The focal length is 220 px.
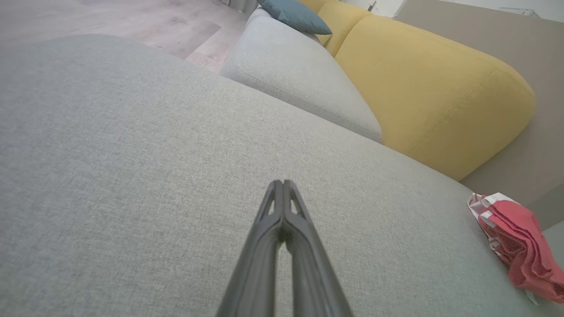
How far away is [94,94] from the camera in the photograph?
22.0 cm

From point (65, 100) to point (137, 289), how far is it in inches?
7.83

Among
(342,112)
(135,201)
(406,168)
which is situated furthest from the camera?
(342,112)

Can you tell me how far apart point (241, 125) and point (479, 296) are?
0.380m

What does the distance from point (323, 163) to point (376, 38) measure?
109.3cm

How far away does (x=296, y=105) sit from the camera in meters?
0.619

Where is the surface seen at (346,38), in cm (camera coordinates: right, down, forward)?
(43.0, -86.8, 142.0)

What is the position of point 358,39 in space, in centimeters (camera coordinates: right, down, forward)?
(45.1, -76.6, 126.4)

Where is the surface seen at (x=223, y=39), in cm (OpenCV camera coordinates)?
(-49.0, -107.6, 177.8)

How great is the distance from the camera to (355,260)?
0.706 ft

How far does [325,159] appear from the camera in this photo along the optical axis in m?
0.317

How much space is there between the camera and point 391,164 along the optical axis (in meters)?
0.420

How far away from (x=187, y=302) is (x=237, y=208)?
0.265 feet

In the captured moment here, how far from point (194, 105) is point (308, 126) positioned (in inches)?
7.52

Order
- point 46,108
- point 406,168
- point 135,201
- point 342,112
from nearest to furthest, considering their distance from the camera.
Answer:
point 135,201
point 46,108
point 406,168
point 342,112

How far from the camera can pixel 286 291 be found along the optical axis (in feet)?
0.537

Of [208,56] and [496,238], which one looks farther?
[208,56]

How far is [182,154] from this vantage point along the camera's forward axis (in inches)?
8.32

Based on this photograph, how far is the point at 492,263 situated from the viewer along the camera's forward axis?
328 mm

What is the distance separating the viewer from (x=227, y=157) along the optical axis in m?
0.234

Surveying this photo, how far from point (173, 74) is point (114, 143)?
18.0 centimetres

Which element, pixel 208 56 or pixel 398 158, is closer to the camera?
pixel 398 158

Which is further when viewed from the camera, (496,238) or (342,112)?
(342,112)
